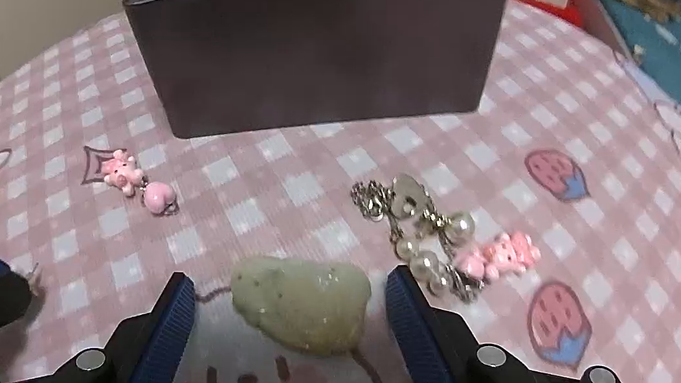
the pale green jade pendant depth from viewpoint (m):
0.11
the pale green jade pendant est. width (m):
0.04
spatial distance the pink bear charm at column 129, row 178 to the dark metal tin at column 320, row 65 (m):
0.09
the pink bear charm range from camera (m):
0.16
